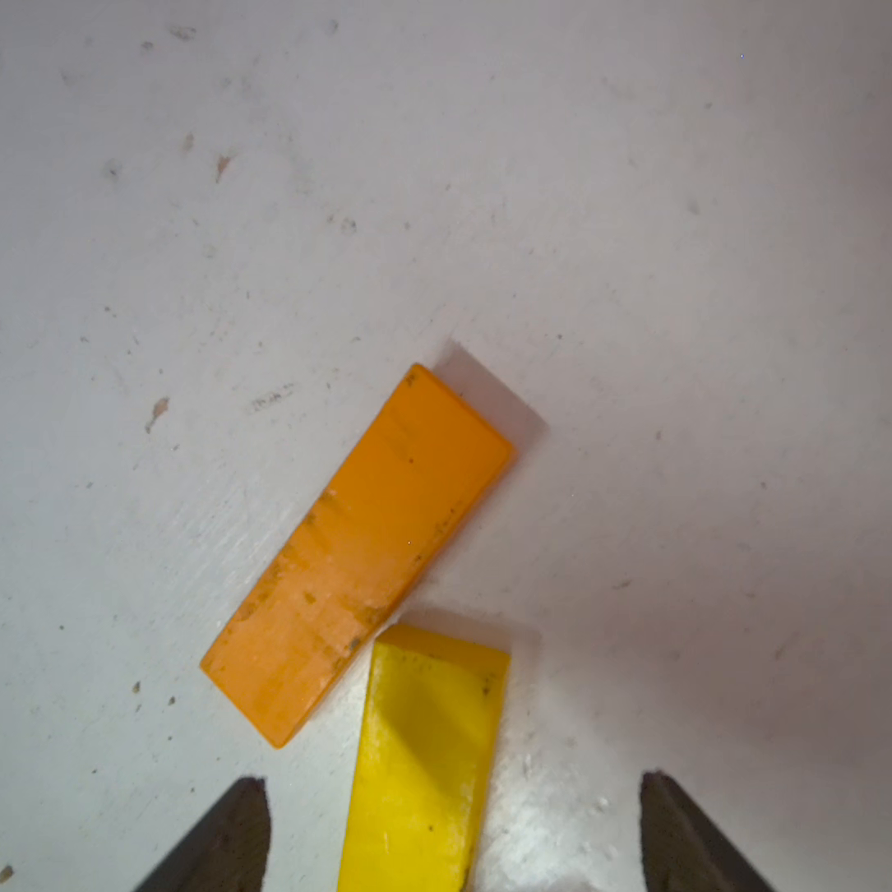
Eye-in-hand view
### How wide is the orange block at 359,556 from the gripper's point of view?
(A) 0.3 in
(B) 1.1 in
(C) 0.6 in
(B) 1.1 in

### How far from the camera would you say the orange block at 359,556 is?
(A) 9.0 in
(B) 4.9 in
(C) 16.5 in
(B) 4.9 in

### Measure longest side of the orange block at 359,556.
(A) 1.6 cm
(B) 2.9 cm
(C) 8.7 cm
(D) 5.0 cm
(C) 8.7 cm

